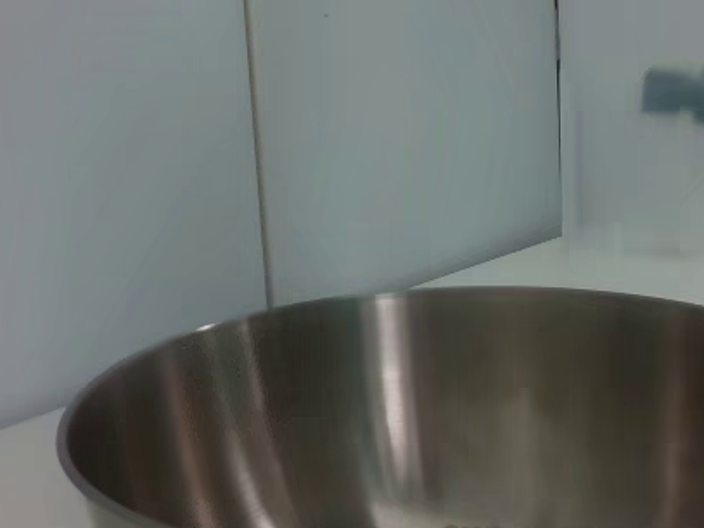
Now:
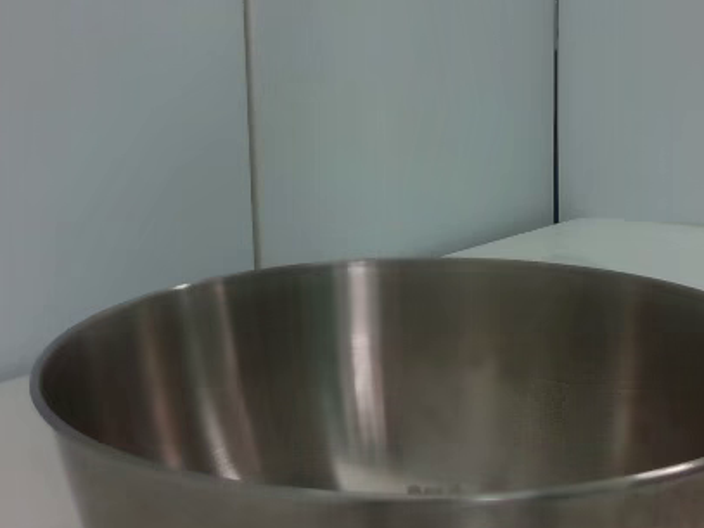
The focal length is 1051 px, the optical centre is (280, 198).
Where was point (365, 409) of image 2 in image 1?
[399, 445]
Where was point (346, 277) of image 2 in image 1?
[374, 310]
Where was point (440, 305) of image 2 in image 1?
[471, 335]
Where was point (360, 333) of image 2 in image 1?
[390, 367]
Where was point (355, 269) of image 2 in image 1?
[383, 301]
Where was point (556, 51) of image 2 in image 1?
[566, 59]
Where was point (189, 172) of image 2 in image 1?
[202, 199]
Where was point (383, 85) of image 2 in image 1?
[394, 102]
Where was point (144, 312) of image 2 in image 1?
[169, 357]
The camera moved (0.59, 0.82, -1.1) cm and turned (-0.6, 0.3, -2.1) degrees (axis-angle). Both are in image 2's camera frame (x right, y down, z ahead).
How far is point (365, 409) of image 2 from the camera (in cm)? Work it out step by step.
Match in image 1: (399, 445)
Lens distortion: small
With the camera's turn undone = (399, 445) rotated by (0.6, -0.3, 2.1) degrees = (384, 437)
Parallax in y = 437 - 409 = 28 px
Pixels from centre = 437 - 198 = 239 px
Depth = (focal length × move down - pixels from centre × move ahead) / parallax = (1051 × 0.82 - 239 × (-1.1)) / 28 = (861.82 - (-262.9)) / 28 = 1124.72 / 28 = 40.2 cm
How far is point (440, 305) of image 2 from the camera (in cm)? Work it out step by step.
Match in image 1: (471, 335)
Lens distortion: small
With the camera's turn undone = (471, 335) rotated by (0.6, -0.3, 2.1) degrees = (460, 330)
Parallax in y = 330 - 305 = 25 px
Pixels from centre = 330 - 198 = 132 px
Depth = (focal length × move down - pixels from centre × move ahead) / parallax = (1051 × 0.82 - 132 × (-1.1)) / 25 = (861.82 - (-145.2)) / 25 = 1007.02 / 25 = 40.3 cm
